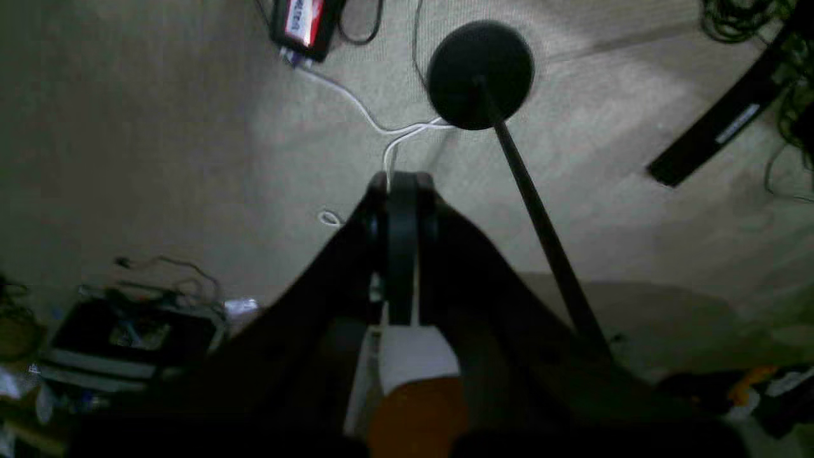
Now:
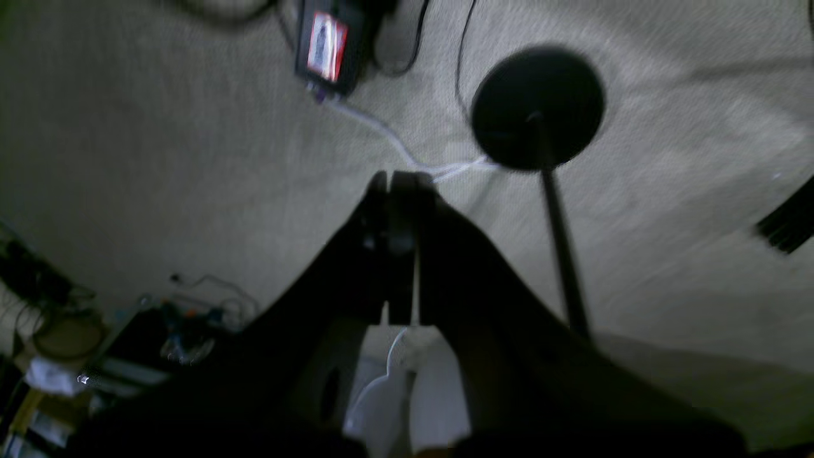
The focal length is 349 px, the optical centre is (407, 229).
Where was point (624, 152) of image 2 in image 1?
[549, 110]
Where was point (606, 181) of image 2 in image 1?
[536, 136]
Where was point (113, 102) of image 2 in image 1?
[59, 71]
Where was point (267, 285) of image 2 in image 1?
[228, 262]
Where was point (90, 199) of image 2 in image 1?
[23, 182]
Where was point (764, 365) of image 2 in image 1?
[659, 287]
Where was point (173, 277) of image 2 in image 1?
[118, 262]
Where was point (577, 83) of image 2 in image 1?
[512, 51]
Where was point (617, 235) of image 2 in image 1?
[546, 183]
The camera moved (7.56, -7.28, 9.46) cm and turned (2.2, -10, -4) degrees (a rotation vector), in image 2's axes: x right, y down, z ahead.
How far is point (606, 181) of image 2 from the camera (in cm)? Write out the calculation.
In image 1: (536, 136)
Lens distortion: small
Corrected for the turn = (536, 136) rotated by (-2.2, 10, 4) degrees = (616, 155)
Parallax in y = 155 - 181 = -26 px
Pixels from centre = 155 - 229 = -74 px
Depth = (focal length * move down - pixels from centre * move ahead) / parallax = (349 * (-7.28) - (-74) * 9.46) / (-26) = (-2540.72 - (-700.04)) / (-26) = -1840.68 / (-26) = 70.8 cm
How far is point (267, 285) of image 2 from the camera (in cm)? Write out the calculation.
In image 1: (228, 262)
Lens distortion: small
Corrected for the turn = (228, 262) rotated by (-2.2, 10, 4) degrees = (297, 263)
Parallax in x = 297 - 267 = 30 px
Pixels from centre = 297 - 407 = -110 px
Depth = (focal length * move right - pixels from centre * move ahead) / parallax = (349 * 7.56 - (-110) * 9.46) / 30 = (2638.44 - (-1040.6)) / 30 = 3679.04 / 30 = 122.6 cm
